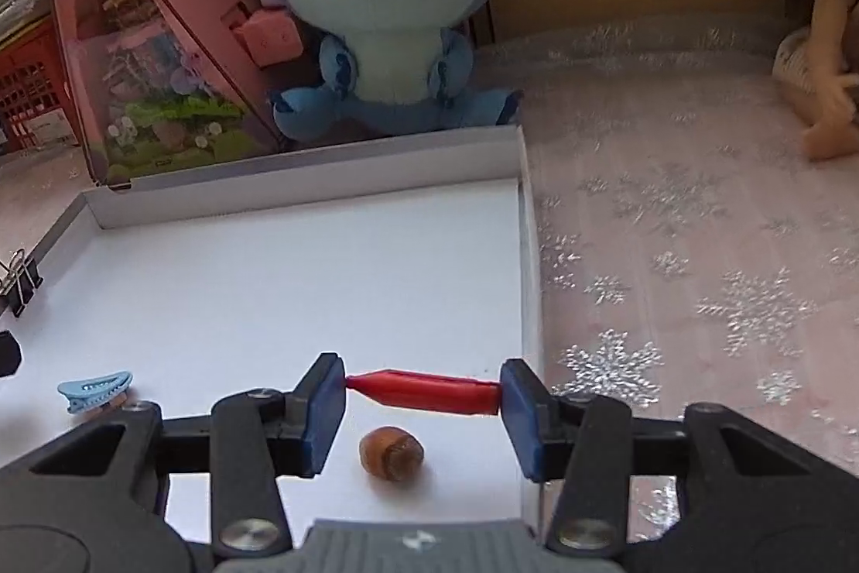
Q1. A laser rangefinder at the camera fires one pulse that strikes both the clip @ (14, 275) and the nut @ (391, 453). Does the reflection off the clip @ (14, 275) come back earlier?
A) no
B) yes
A1. A)

Q2. When passing the clip @ (14, 275) over to the nut @ (391, 453), does the object travel rightward in the photo?
A) no
B) yes
A2. B)

Q3. Suppose a camera move to centre the clip @ (14, 275) is too small. Which side of centre will the clip @ (14, 275) still be on, right or left?
A) right
B) left
A3. B)

